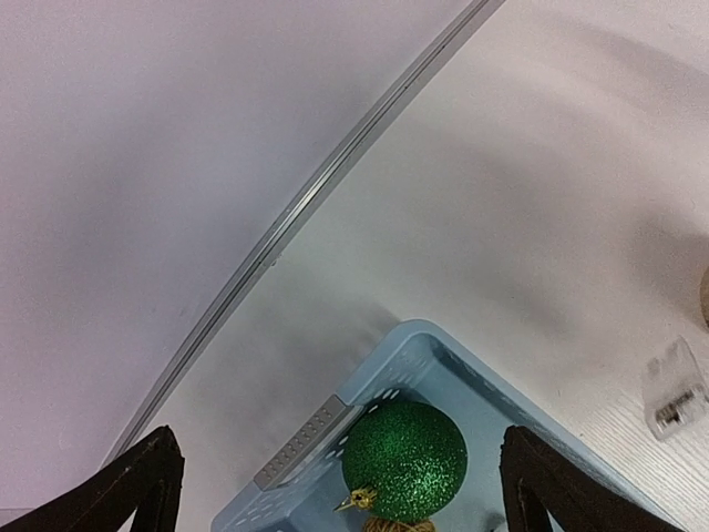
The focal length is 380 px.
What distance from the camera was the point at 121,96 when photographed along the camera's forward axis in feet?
0.699

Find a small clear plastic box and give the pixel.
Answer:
(676, 388)

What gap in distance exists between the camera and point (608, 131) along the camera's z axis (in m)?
0.265

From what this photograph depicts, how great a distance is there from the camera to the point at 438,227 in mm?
303

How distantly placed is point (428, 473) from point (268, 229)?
28.0cm

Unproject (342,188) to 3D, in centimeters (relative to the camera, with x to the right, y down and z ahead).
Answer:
(-0.1, -6.7, 35.3)

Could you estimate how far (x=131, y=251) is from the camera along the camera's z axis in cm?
28.5

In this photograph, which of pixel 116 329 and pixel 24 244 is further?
pixel 116 329

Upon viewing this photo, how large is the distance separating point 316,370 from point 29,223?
25.4cm

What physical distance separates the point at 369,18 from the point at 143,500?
1.290 ft

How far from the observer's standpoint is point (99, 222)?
9.84 inches

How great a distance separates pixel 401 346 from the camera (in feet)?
0.644

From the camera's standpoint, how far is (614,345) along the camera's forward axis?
217 millimetres

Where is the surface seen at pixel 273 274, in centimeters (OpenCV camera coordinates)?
(-6.7, 1.4, 35.2)

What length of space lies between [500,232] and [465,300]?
0.202 ft

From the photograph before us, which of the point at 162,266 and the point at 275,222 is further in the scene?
the point at 275,222

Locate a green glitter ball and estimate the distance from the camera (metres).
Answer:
[404, 459], 0.183 metres

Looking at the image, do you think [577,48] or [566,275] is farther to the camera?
[577,48]

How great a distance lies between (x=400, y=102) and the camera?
364 mm
